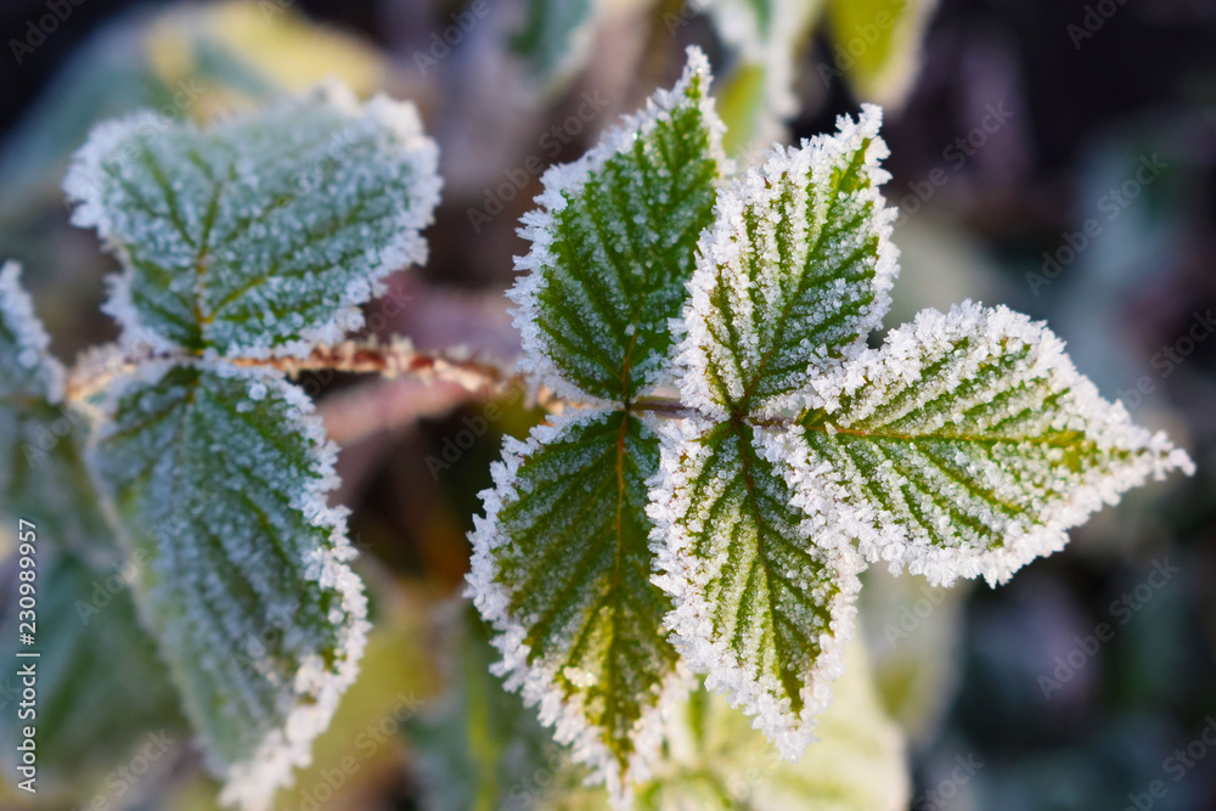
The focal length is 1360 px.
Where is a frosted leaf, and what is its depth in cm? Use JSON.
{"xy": [967, 448], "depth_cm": 16.3}
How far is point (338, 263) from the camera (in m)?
0.185
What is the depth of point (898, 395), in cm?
16.4
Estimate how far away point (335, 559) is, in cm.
17.4
